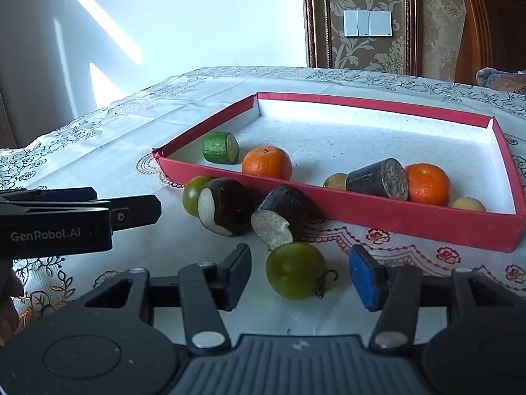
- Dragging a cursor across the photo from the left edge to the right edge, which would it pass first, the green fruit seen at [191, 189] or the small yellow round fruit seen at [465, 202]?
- the green fruit
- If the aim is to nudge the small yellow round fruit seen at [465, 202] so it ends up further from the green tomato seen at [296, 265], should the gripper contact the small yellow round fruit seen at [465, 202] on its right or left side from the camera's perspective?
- left
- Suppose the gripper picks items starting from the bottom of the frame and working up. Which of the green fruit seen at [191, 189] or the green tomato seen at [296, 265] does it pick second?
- the green fruit
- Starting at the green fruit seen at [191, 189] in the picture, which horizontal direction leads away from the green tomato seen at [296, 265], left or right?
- left
